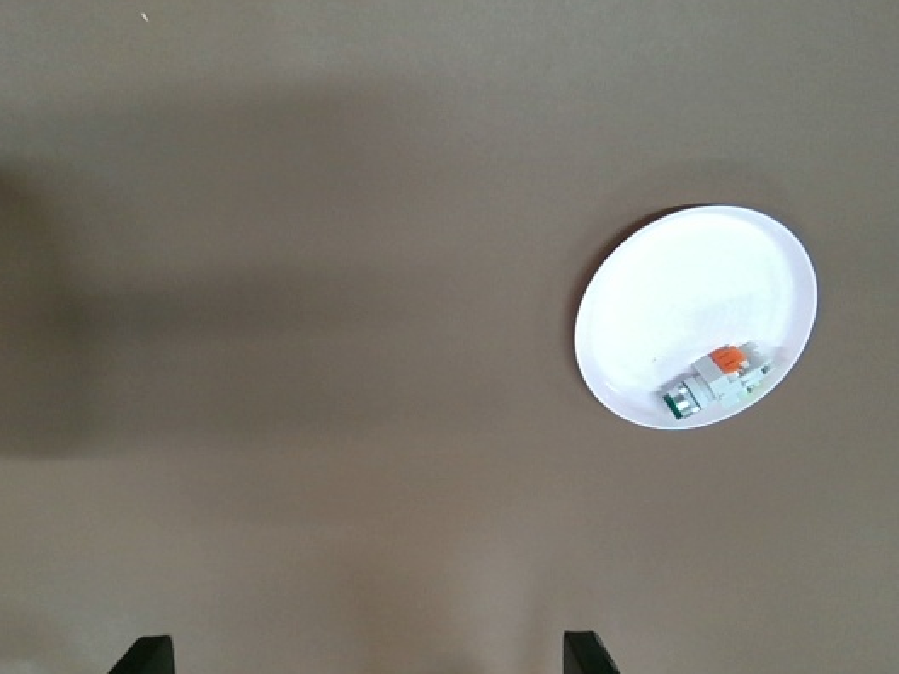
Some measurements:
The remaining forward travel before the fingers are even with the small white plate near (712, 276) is 0.357 m.
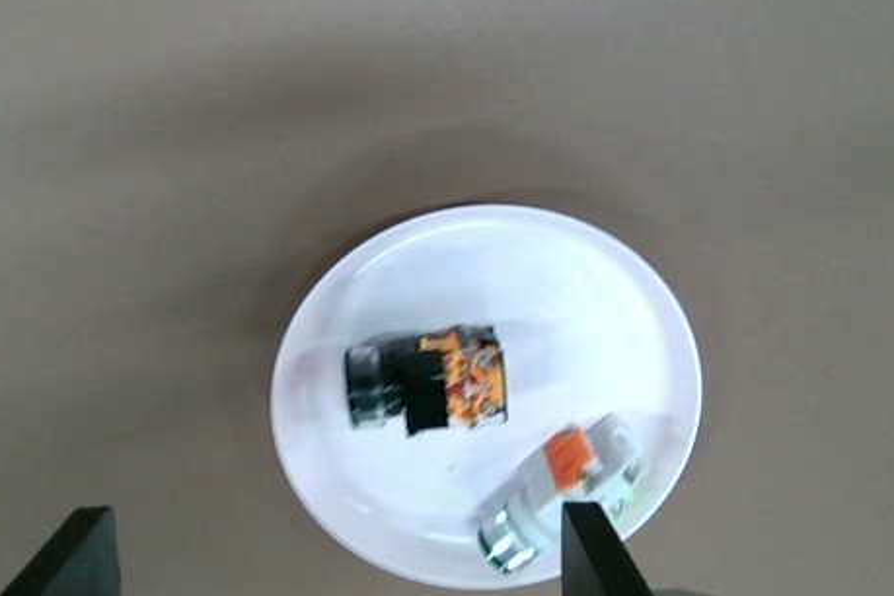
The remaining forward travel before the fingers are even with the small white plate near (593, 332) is 0.169 m.
